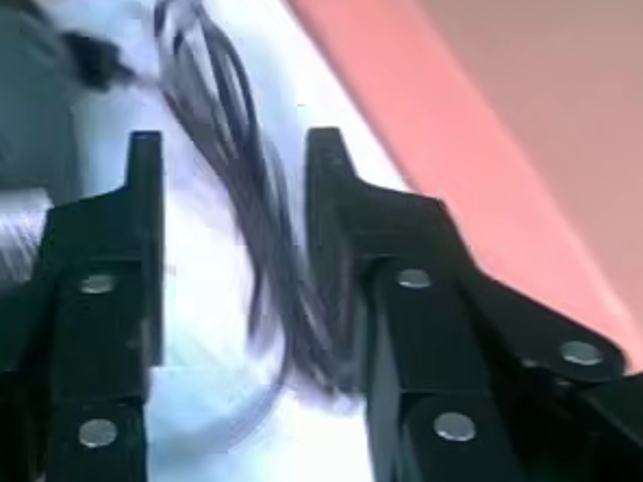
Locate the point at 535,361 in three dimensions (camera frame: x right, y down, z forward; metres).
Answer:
(0.021, 0.012, 0.101)

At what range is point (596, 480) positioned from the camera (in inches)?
3.83

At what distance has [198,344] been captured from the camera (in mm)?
296

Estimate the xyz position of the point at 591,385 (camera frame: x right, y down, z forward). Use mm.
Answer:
(26, 14, 99)

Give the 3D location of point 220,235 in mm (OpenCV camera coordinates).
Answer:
(-33, -2, 302)

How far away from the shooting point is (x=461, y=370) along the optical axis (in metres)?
0.10

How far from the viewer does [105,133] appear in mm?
288

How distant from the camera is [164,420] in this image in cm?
28.8

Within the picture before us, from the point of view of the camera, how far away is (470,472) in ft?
0.28

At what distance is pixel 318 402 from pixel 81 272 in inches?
8.07

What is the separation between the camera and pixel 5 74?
9.97 inches

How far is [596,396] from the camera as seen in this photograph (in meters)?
0.10

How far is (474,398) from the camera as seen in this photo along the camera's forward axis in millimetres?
94
